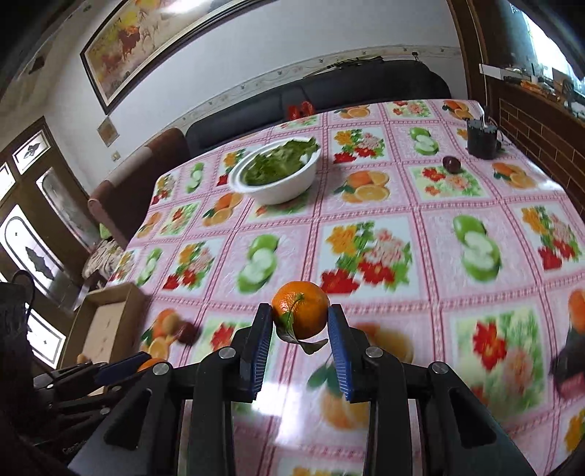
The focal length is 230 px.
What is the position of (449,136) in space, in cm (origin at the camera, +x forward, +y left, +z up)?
(30.5, -27.9, 21.4)

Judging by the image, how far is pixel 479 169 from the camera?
0.785 feet

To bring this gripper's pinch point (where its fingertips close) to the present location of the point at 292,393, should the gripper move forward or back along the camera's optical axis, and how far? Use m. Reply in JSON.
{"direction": "forward", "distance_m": 0.026}

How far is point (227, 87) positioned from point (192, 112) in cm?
37.8

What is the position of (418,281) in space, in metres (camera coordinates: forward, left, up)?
(0.182, -0.108, -0.026)

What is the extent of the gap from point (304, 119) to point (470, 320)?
0.469 meters

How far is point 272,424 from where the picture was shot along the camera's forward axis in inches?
5.49

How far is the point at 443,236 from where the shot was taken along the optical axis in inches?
7.87

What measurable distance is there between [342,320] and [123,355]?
300 mm

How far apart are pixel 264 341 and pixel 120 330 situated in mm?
270

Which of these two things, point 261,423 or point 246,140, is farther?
point 246,140

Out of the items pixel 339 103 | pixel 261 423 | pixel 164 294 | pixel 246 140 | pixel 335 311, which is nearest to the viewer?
pixel 335 311

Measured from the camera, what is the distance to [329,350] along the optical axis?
0.171 m

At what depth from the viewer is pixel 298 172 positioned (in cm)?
27.5

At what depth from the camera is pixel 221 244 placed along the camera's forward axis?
313 millimetres

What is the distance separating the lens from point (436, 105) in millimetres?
343

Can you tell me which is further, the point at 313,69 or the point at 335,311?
the point at 313,69

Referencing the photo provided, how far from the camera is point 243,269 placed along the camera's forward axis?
26.6cm

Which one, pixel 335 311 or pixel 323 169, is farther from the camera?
pixel 323 169

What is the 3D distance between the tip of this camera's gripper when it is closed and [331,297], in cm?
8.1

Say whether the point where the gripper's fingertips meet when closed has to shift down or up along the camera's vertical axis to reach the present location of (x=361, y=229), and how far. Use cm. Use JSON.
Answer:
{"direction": "up", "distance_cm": 6.2}

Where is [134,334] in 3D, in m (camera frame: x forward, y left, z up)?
(0.248, 0.240, -0.119)

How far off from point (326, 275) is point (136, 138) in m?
2.415

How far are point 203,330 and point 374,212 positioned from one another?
0.239 m

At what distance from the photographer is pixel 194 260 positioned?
31.3 cm

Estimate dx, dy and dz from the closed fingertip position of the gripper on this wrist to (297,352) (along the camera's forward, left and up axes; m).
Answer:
(0.050, 0.002, -0.048)

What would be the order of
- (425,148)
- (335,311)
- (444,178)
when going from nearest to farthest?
(335,311) < (444,178) < (425,148)
